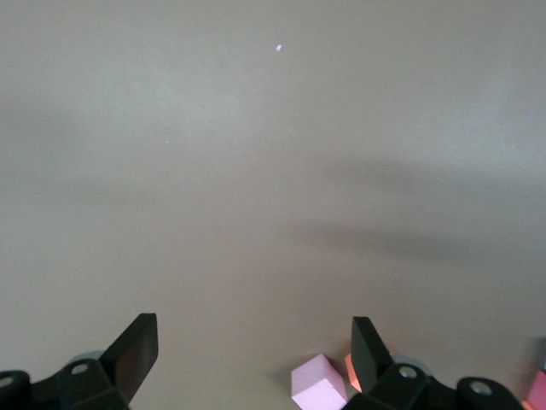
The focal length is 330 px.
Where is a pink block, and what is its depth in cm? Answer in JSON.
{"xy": [317, 384], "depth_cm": 49.4}
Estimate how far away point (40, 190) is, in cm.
51.3
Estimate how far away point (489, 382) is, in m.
0.10
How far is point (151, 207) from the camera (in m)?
0.51
